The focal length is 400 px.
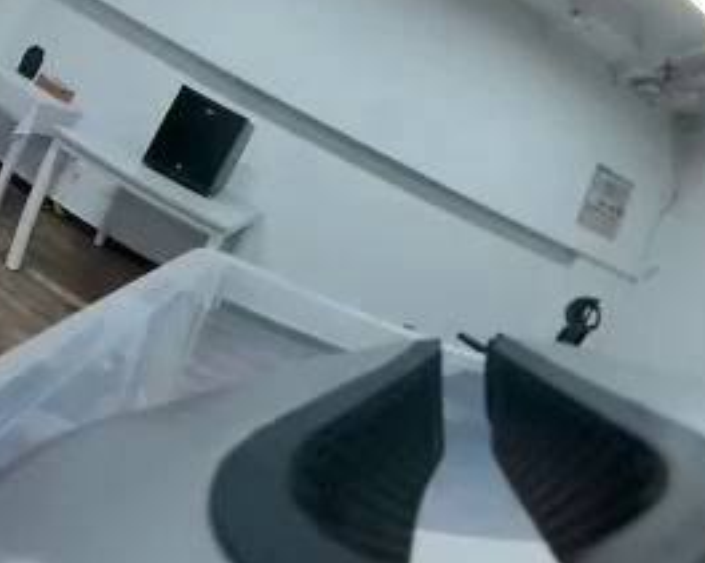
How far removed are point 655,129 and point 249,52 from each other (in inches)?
133.88

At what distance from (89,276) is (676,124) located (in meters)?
4.62

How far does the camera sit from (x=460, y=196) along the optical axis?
2.77 m

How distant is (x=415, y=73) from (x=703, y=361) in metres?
2.89

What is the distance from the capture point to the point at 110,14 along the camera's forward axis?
237.7cm

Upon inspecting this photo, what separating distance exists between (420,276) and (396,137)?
100.5 centimetres

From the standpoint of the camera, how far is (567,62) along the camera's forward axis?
2499mm

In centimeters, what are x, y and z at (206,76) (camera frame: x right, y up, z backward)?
(-105.5, 131.4, -251.8)

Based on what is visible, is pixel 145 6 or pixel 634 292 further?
pixel 634 292

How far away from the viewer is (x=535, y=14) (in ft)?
7.83

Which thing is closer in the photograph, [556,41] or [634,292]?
[556,41]

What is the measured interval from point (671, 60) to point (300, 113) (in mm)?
2667

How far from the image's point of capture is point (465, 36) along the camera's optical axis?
242.6cm

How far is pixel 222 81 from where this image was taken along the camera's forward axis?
2532 millimetres

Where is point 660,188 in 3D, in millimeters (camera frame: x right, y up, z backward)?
(2670, 657, -2816)

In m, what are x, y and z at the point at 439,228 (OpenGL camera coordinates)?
(0.609, 0.364, -2.836)

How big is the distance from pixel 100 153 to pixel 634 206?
12.210 feet

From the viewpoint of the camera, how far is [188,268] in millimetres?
287

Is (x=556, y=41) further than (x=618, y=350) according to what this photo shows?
No

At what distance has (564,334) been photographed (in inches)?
68.07

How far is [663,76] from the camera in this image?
1945 mm
